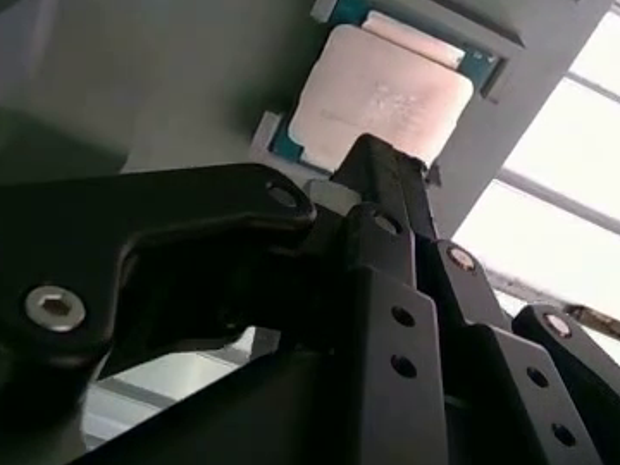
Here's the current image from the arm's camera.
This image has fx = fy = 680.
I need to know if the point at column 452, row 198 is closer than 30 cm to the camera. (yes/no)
yes
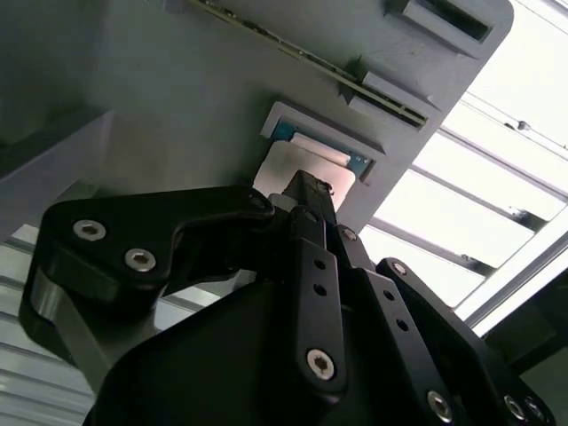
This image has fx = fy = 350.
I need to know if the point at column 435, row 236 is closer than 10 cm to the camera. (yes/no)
no
